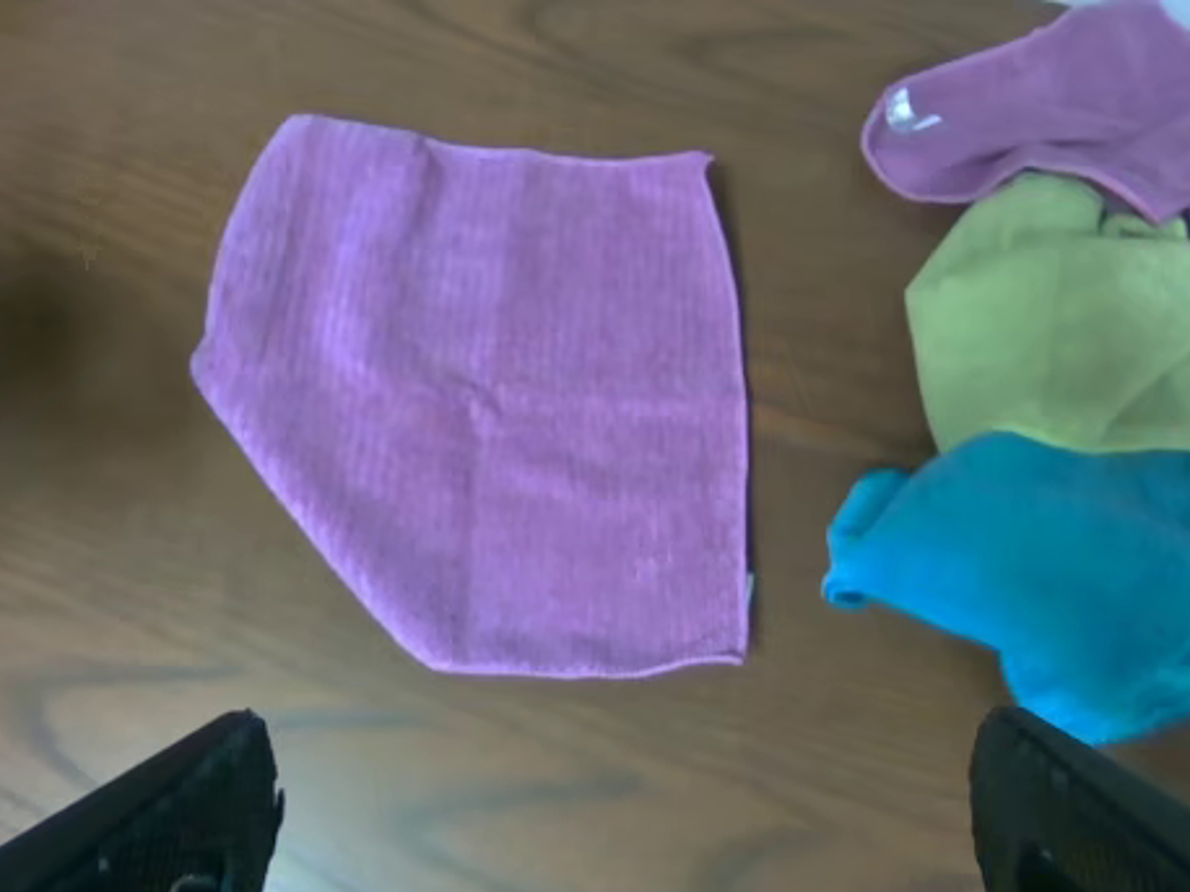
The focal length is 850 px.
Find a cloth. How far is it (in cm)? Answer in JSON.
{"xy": [466, 365], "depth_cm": 45.3}
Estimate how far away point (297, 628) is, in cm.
40.9
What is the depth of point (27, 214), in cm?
48.1
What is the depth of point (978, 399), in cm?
42.1
